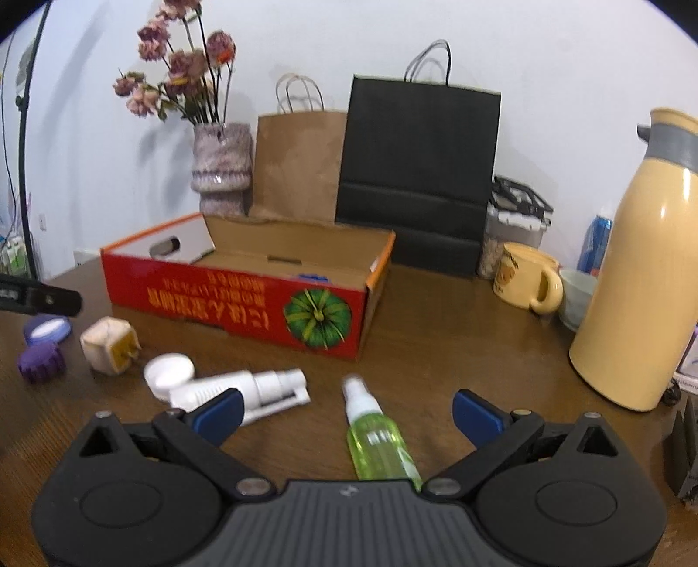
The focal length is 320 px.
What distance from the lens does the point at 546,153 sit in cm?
49.0

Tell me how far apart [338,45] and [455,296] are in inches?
22.00

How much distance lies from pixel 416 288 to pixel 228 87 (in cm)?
63.0

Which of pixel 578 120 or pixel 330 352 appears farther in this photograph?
pixel 578 120

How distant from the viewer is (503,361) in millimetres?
308

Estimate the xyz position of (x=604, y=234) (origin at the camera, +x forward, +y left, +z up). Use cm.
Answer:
(46.9, -49.0, 15.7)

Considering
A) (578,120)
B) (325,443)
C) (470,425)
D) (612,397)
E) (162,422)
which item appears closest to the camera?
(162,422)

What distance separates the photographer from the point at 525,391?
0.873ft

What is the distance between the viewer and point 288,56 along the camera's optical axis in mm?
527

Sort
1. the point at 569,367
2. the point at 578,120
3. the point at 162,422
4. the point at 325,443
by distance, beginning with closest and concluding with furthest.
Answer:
1. the point at 162,422
2. the point at 325,443
3. the point at 569,367
4. the point at 578,120

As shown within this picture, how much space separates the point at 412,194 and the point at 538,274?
0.236 metres

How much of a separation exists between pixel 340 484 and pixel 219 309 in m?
0.268

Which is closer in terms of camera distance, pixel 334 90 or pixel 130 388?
pixel 130 388

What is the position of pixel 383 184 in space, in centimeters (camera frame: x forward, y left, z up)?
(50.5, -5.4, 21.7)

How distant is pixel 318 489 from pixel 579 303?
443 mm

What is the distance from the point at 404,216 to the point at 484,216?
5.24 inches

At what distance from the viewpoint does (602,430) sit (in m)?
0.068

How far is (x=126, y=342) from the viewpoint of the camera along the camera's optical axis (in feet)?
0.760

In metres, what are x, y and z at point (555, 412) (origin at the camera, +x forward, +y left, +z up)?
(0.239, -0.183, -0.087)

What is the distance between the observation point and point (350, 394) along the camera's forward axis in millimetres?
221

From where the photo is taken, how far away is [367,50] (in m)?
0.489

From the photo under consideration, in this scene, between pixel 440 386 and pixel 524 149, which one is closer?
pixel 440 386

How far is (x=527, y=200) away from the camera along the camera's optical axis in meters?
0.451
